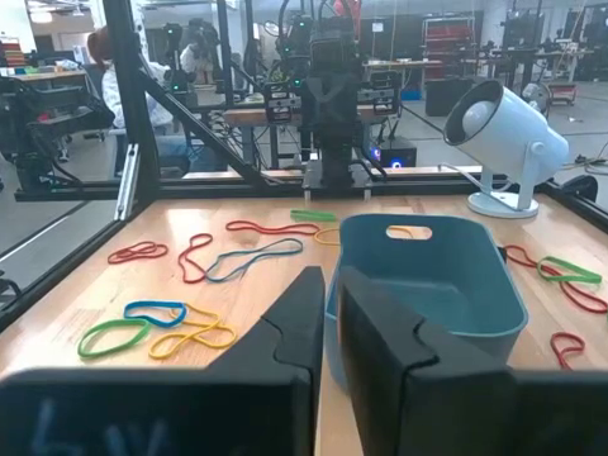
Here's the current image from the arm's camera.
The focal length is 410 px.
| the small blue-teal plastic bin at <443, 274> fingertip range (cm) | 36.6 |
